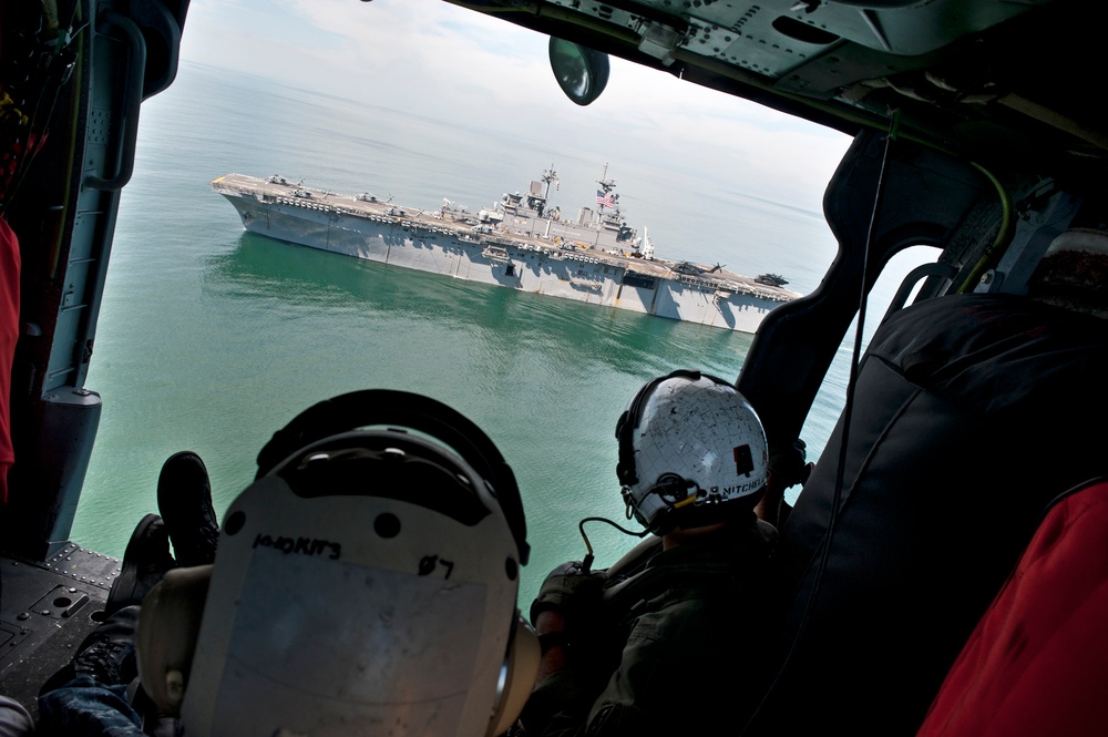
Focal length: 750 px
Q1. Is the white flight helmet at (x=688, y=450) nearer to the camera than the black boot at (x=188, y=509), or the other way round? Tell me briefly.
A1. Looks like the white flight helmet.

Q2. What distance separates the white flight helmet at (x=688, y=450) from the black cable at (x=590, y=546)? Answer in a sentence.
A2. I get 307 millimetres.

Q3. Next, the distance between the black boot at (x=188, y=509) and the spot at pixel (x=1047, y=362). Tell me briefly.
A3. About 1579 millimetres.

